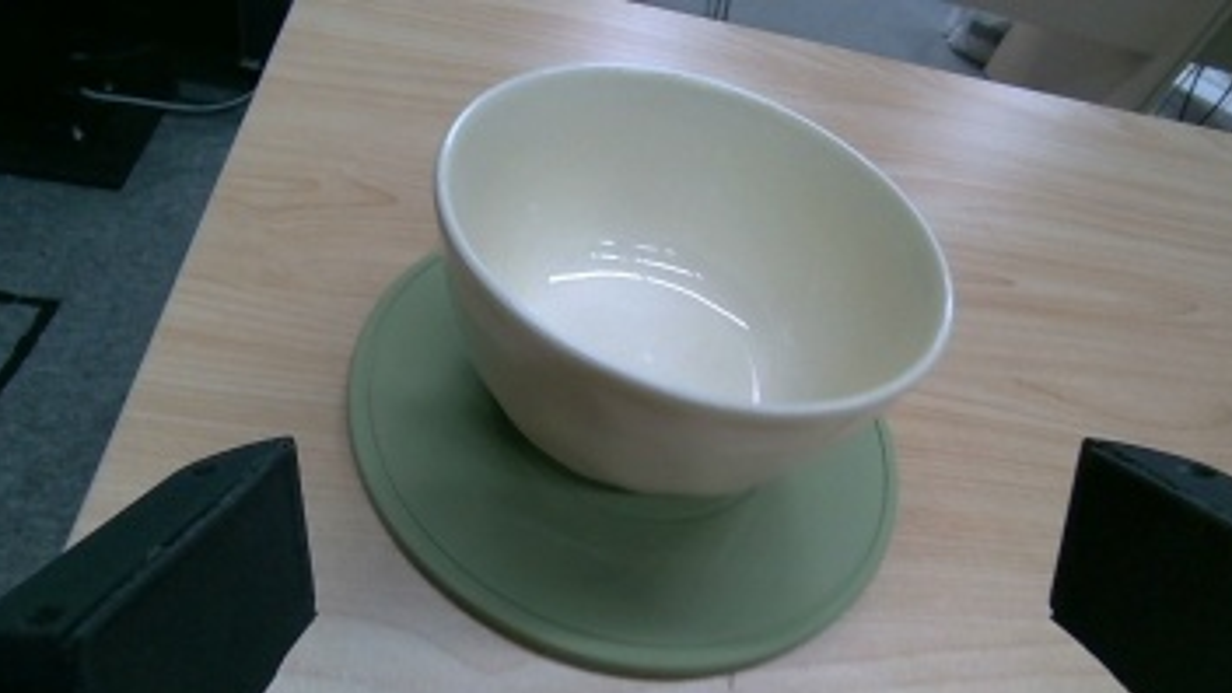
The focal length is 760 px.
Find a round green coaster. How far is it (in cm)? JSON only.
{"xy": [624, 554], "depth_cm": 18.6}
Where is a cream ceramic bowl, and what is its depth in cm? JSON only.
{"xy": [694, 278], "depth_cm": 22.8}
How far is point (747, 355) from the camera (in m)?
0.220
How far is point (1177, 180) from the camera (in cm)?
41.2
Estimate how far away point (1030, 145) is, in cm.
39.4
